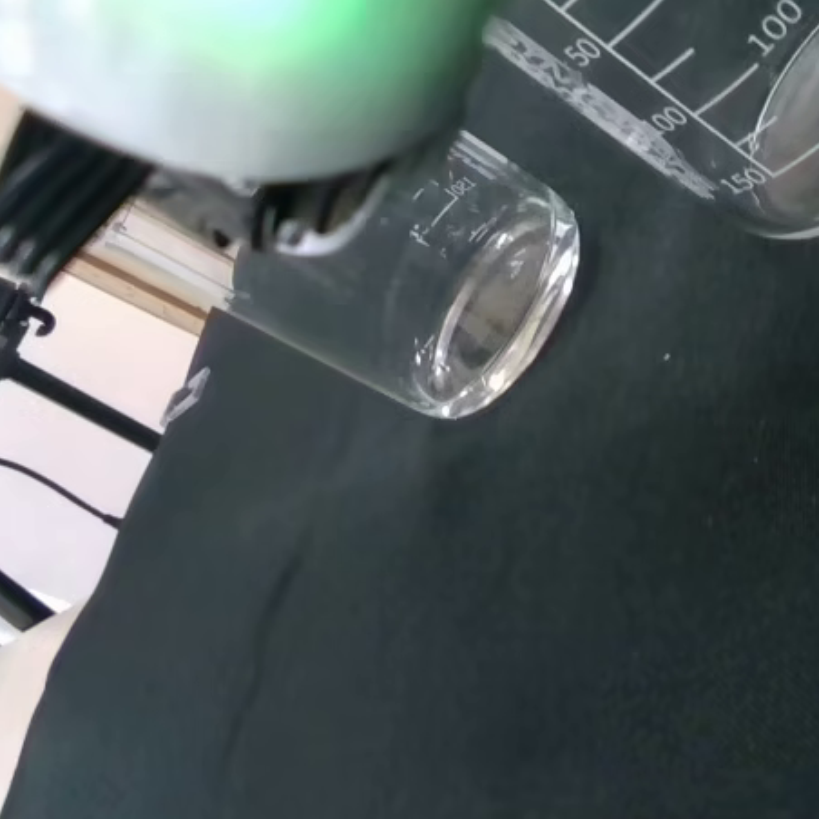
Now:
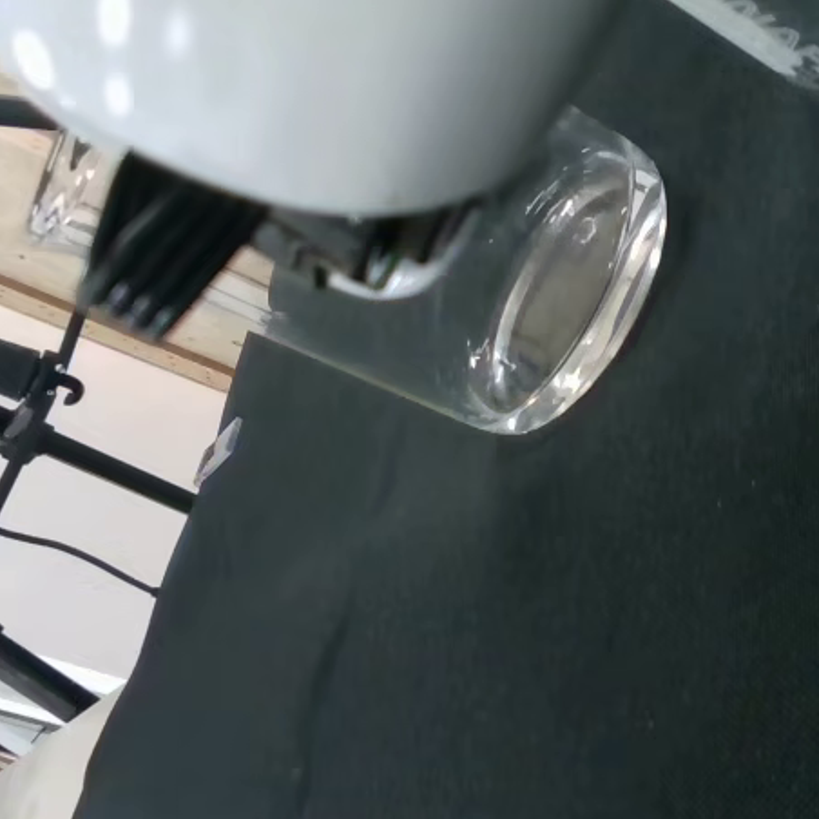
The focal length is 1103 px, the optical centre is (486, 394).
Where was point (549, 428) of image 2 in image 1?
[475, 416]
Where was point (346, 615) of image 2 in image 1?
[298, 551]
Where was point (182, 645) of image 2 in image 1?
[145, 567]
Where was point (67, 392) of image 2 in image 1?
[39, 324]
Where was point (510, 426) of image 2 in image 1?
[444, 412]
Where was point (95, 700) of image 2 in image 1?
[52, 613]
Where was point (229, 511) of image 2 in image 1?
[194, 452]
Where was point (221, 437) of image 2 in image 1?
[190, 384]
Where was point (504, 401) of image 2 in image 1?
[441, 391]
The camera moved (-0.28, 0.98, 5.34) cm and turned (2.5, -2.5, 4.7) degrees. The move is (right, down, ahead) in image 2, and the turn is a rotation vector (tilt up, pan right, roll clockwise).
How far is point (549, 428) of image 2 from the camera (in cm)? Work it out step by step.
In image 1: (475, 416)
Lens distortion: small
Corrected for the turn = (475, 416) rotated by (-2.5, 2.5, -4.7) degrees = (527, 463)
Shift in y = 463 − 428 = 35 px
Pixels from centre = 463 − 394 = 69 px
Depth = (focal length × move down − pixels from centre × move ahead) ÷ shift = (1103 × 0.98 − 69 × 5.34) ÷ 35 = (1080.94 − 368.46) ÷ 35 = 712.48 ÷ 35 = 20.4 cm
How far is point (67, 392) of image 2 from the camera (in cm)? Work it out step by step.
In image 1: (39, 324)
Lens distortion: small
Corrected for the turn = (39, 324) rotated by (-2.5, 2.5, -4.7) degrees = (92, 407)
Shift in x = 92 − 67 = 25 px
Pixels from centre = 92 − 486 = -394 px
Depth = (focal length × move right − pixels from centre × move ahead) ÷ shift = (1103 × (-0.28) − (-394) × 5.34) ÷ 25 = (-308.84 − (-2103.96)) ÷ 25 = 1795.12 ÷ 25 = 71.8 cm
